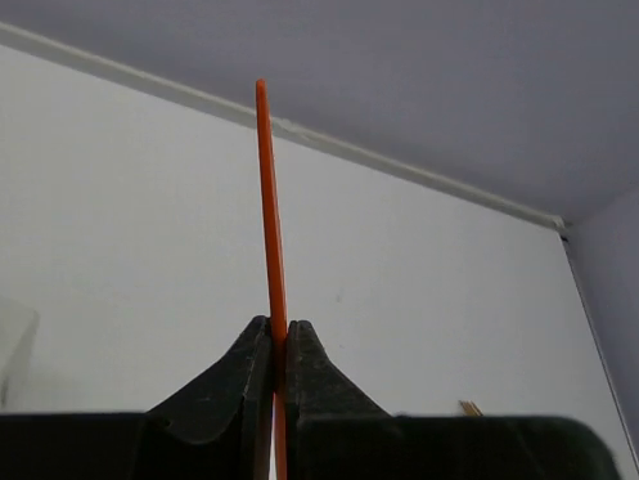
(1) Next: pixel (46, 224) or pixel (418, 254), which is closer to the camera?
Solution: pixel (46, 224)
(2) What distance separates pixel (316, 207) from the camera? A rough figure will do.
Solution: 562 millimeters
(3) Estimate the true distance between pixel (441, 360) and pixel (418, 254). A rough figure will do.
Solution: 133 millimeters
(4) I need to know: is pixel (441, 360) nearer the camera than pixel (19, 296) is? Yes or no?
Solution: no
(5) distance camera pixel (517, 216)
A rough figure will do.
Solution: 802 millimeters
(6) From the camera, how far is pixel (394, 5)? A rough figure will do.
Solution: 499 millimeters
